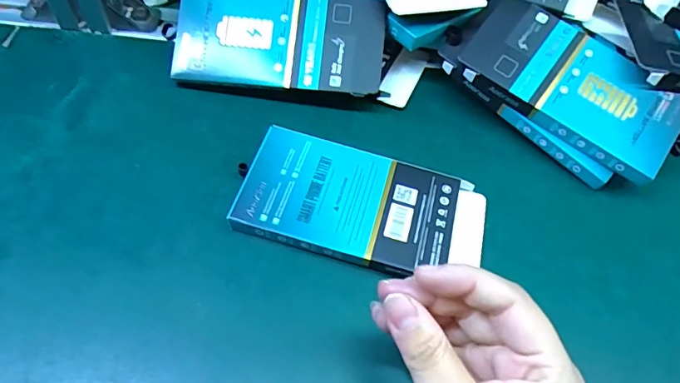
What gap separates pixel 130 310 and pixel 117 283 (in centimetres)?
1.8

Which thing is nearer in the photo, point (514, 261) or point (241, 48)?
point (514, 261)

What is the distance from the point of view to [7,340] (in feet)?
0.813

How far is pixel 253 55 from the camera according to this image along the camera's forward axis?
0.344 metres

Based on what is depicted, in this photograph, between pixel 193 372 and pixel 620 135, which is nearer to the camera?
pixel 193 372

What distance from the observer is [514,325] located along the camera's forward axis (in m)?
0.191

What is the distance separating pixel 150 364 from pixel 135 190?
0.375 feet

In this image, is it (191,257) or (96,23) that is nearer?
(191,257)

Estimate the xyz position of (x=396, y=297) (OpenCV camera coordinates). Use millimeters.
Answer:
(24, 45, 196)

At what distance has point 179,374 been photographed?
24.2cm

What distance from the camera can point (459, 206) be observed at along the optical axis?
30.3 centimetres

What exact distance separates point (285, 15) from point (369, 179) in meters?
0.144

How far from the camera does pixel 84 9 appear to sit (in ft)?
1.203

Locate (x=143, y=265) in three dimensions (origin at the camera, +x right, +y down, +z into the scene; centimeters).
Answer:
(-11.5, 4.3, 27.2)

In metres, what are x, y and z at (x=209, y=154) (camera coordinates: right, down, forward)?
(-0.090, -0.026, 0.321)

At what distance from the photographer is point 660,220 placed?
0.326 meters

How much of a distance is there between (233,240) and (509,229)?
178mm

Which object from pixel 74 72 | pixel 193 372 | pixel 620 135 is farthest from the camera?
pixel 74 72

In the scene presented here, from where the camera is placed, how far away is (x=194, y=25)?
349mm

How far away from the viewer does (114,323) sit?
0.254 m

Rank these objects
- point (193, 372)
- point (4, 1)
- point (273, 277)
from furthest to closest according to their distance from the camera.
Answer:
point (4, 1) > point (273, 277) > point (193, 372)

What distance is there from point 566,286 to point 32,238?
326 millimetres

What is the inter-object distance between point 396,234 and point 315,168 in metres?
0.068
